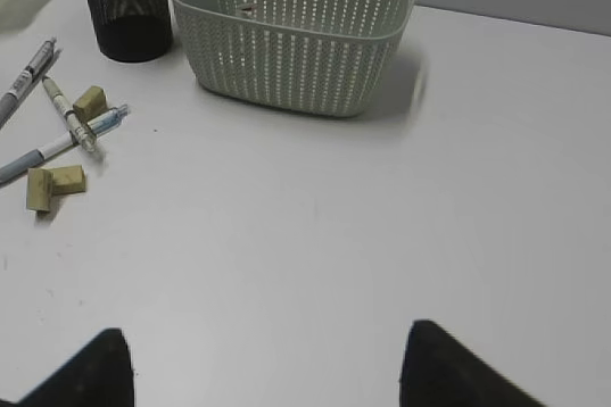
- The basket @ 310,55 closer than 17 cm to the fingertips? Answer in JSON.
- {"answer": false}
